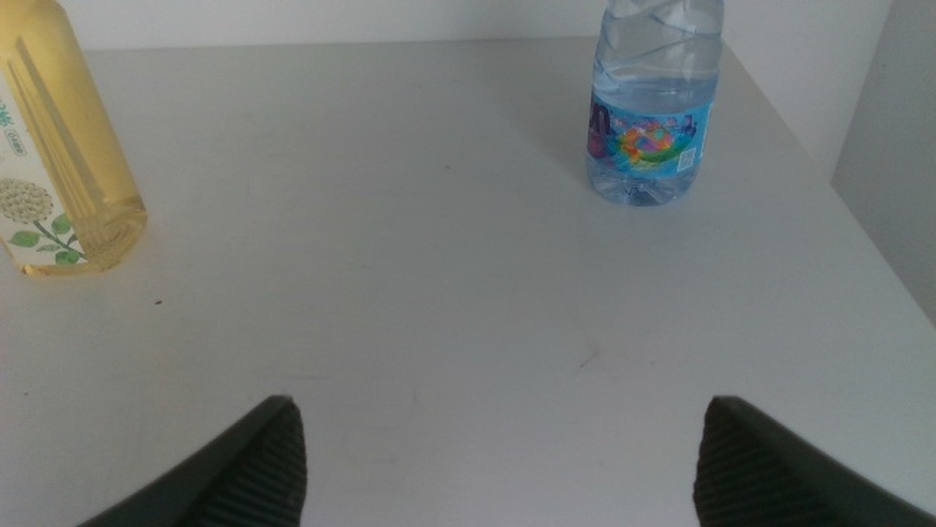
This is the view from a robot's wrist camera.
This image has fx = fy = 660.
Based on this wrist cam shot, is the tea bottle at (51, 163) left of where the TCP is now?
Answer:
Yes
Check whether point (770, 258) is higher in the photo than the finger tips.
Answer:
Yes
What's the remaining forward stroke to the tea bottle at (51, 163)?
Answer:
~21.1 centimeters
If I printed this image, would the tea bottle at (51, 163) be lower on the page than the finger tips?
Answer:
No
